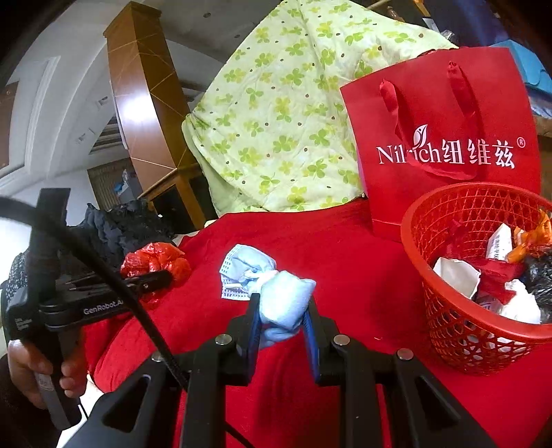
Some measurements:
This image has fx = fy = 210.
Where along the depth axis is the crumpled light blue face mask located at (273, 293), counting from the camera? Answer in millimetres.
114
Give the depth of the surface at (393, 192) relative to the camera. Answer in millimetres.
340
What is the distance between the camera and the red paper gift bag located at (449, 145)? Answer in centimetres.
20.6
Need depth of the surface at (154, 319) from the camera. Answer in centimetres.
47.1
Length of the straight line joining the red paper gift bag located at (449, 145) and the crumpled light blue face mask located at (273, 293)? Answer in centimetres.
31.1
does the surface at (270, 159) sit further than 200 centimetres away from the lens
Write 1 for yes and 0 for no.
0
